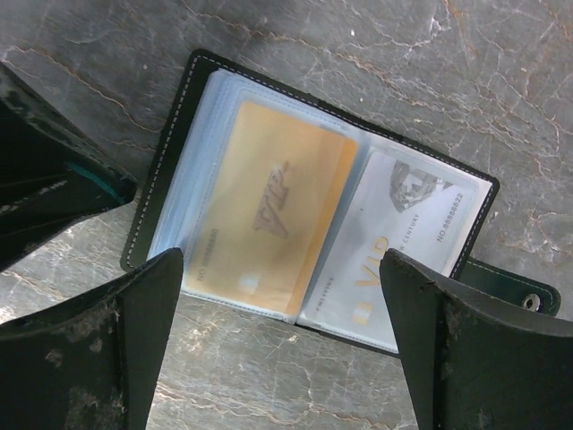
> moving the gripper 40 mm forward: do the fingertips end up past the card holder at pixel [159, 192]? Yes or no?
Yes
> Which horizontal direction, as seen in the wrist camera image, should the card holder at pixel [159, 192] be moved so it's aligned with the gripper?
Right
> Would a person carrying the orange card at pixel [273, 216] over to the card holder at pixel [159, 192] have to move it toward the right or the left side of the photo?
Left
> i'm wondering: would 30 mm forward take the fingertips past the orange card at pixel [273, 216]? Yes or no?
Yes
